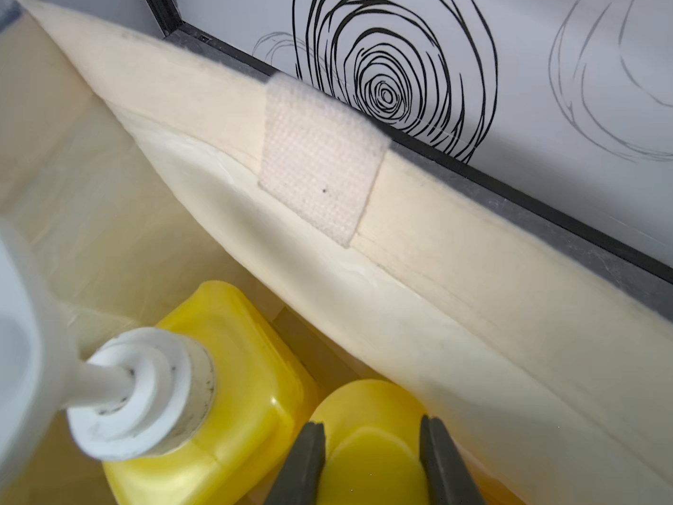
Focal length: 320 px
The estimated depth of the pump bottle @ (218, 414) from the camera is 11.6 cm.
The depth of the small yellow bottle @ (370, 493) is 7.4 cm.
Of the spot at pixel (180, 75) and the spot at pixel (609, 90), the one with the larger depth is the spot at pixel (609, 90).
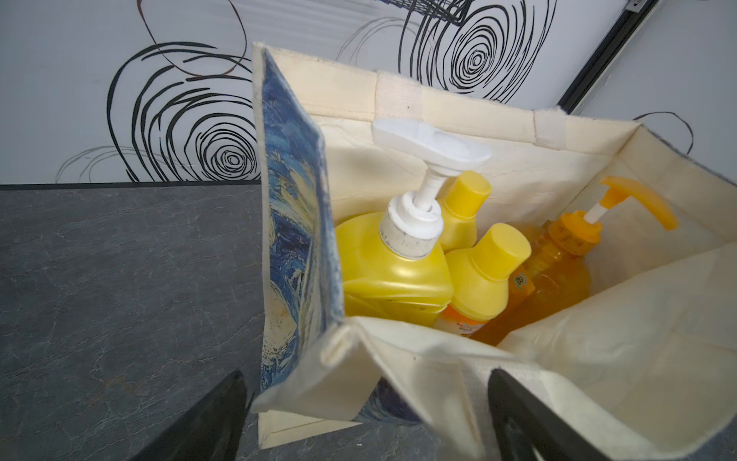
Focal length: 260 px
The estimated depth of the spot at pixel (93, 373) from the camera is 25.8 cm.
The depth of the orange pump bottle @ (558, 275) is 23.9 cm.
Of the spot at pixel (494, 279) and the spot at pixel (121, 133), the one with the larger depth is the spot at pixel (121, 133).
